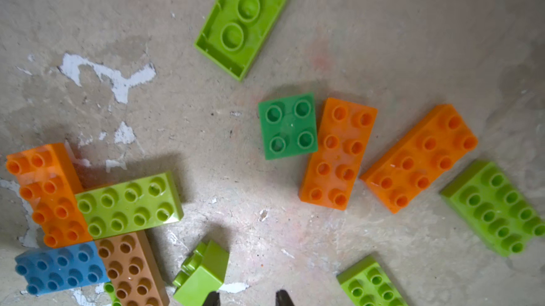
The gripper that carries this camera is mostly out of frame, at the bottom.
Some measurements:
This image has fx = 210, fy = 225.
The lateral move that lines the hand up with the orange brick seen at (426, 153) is 4.4 inches to the right.
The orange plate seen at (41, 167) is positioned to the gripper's left.
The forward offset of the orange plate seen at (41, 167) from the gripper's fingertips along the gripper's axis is 2.3 inches.
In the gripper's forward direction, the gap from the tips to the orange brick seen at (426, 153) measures 2.5 inches.
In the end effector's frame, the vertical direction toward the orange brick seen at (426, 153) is up.
